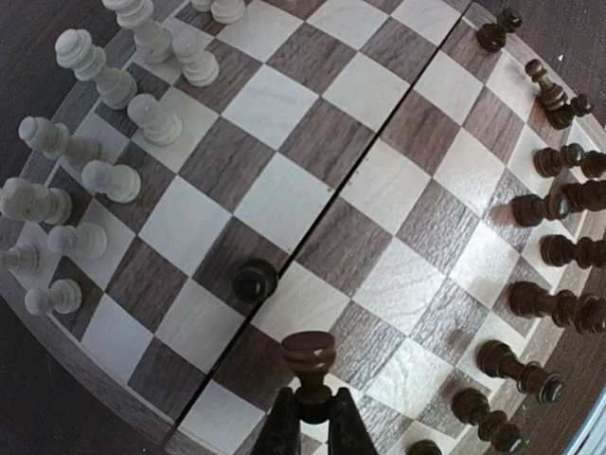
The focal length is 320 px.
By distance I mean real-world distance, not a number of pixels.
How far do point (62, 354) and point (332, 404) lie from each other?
0.13 m

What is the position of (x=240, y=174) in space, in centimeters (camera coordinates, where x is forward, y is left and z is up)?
(12.3, 2.9, 2.4)

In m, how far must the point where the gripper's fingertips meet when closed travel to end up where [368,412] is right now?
0.04

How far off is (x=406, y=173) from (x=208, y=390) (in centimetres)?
12.3

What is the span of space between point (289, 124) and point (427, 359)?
0.12 metres

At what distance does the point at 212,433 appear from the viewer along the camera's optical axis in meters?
0.12

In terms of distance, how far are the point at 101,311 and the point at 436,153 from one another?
0.16 metres

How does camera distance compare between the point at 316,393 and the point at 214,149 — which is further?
the point at 214,149

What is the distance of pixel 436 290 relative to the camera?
0.13m

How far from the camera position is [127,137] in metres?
0.12

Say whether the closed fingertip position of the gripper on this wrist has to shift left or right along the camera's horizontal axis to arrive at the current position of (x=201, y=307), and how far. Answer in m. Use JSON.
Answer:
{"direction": "left", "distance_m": 0.045}

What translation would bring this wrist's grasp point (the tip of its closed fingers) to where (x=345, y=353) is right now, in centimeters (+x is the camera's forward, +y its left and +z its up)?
(3.0, -1.2, 0.6)

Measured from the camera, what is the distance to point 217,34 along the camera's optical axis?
125mm

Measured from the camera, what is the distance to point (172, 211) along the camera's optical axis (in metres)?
0.12

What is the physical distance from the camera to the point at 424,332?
12.6 cm

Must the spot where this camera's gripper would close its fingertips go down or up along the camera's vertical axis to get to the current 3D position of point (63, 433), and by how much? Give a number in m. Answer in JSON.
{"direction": "down", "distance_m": 0.076}

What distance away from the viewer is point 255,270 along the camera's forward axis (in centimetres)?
9.9

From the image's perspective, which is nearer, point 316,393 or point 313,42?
point 316,393

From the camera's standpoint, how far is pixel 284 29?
12.6 centimetres

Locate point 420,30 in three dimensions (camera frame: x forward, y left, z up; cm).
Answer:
(13.0, -5.4, 10.2)

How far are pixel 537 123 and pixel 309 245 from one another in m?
0.14

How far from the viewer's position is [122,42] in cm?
12.3

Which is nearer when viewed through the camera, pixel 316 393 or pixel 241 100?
pixel 316 393

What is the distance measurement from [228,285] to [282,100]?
0.259 feet

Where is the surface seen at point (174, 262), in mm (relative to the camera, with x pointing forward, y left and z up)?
(121, 55, -10)
